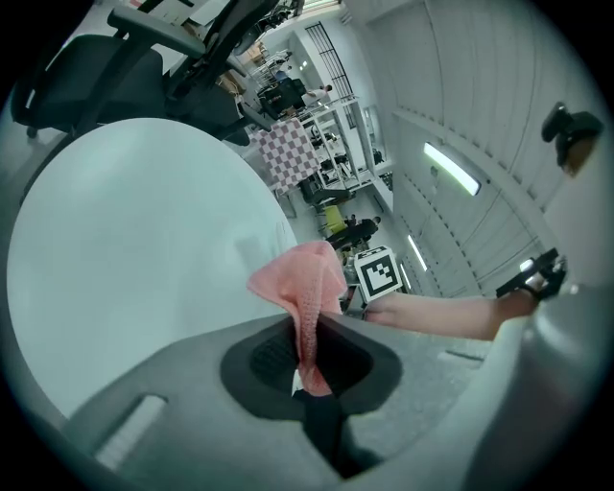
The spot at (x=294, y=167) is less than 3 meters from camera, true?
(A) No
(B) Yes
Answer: B
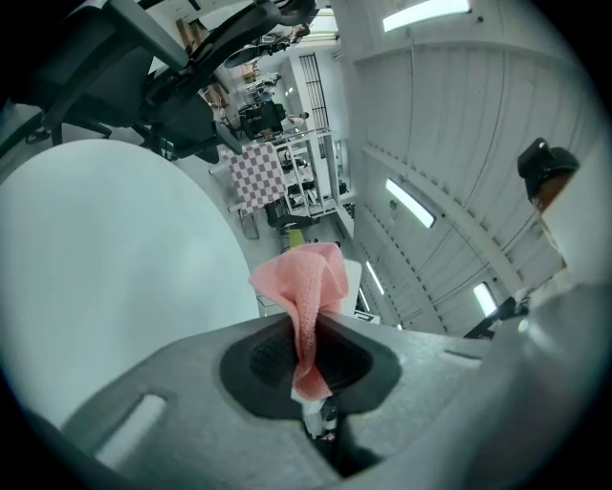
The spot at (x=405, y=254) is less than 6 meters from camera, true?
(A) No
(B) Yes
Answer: B
